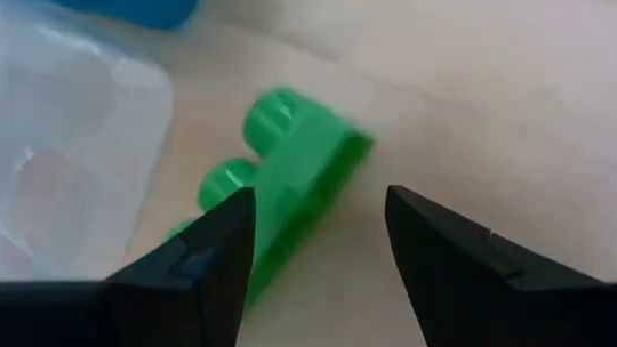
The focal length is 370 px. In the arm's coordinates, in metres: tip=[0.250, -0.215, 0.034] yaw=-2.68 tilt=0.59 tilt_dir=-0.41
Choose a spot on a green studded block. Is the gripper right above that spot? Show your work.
Green studded block: at (289, 183)
Where the gripper would land: (353, 197)
Gap right in the image: about -0.015 m
Gap up in the image: about 0.006 m
Image right, in the arm's axes = (cos(yaw), sin(yaw)) = (cos(-2.68), sin(-2.68)) = (-0.895, -0.445)
Image up, in the arm's axes = (-sin(yaw), cos(yaw)) = (0.445, -0.895)
Move = gap right * image right + gap up * image up = -0.015 * (-0.895, -0.445) + 0.006 * (0.445, -0.895) = (0.016, 0.001) m
New position = tip + move = (0.250, -0.215) + (0.016, 0.001) = (0.266, -0.214) m
Length of the move = sqrt(0.016^2 + 0.001^2) = 0.016 m
Lined up (within 0.02 m)? 0.016 < 0.02, so yes
